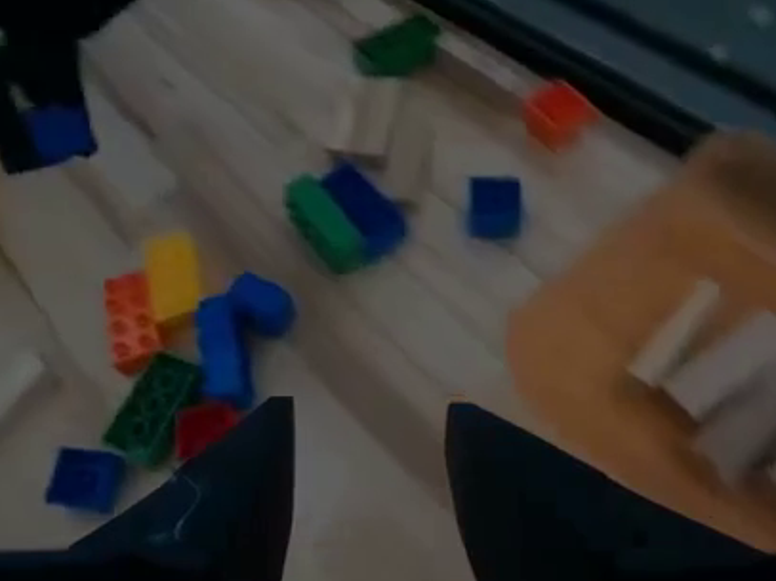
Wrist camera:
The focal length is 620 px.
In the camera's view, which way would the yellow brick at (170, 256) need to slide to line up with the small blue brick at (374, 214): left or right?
right
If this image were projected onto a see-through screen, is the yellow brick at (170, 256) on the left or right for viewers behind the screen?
right
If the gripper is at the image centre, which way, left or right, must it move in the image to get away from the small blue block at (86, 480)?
right
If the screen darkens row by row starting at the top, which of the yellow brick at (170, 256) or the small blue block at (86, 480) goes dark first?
the yellow brick
